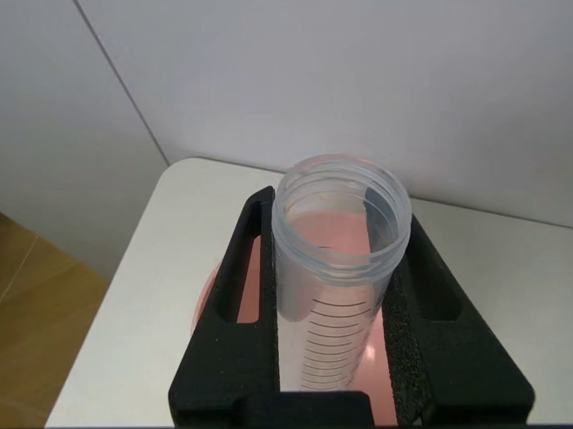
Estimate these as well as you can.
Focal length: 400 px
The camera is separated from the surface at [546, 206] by 29.8cm.
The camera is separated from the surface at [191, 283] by 32.3cm.
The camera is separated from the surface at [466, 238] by 31.8cm.
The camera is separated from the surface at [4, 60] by 30.8cm.
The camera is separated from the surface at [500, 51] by 19.8cm.
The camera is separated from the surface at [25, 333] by 106.7cm.
